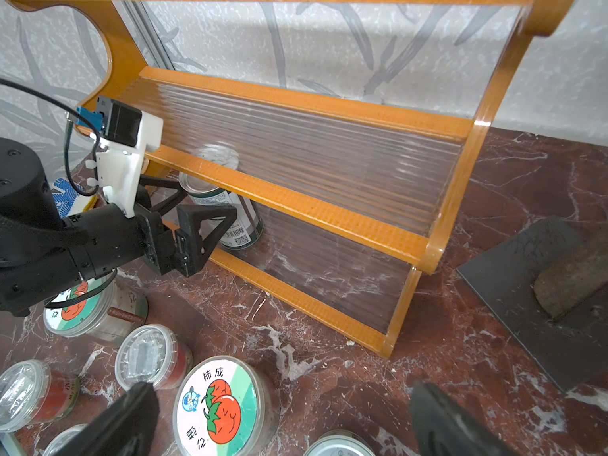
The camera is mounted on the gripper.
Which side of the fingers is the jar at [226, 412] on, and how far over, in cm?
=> left 5.1 cm
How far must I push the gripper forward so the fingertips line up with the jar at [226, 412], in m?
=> 0.086 m
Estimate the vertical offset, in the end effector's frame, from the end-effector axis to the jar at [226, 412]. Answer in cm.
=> down 14.6 cm
